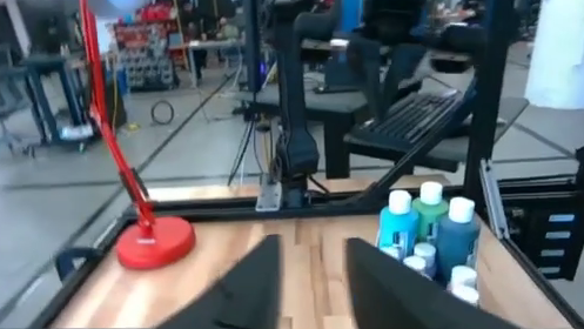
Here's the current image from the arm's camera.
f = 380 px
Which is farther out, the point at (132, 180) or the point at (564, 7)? the point at (564, 7)
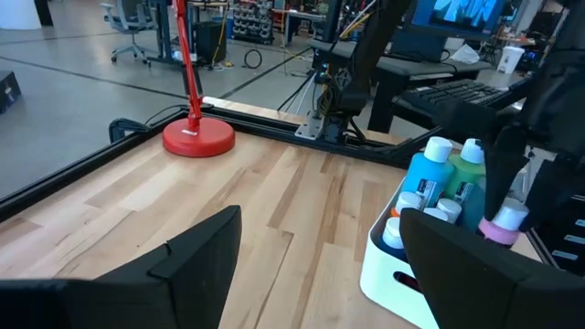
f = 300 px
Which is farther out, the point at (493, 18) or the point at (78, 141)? the point at (78, 141)
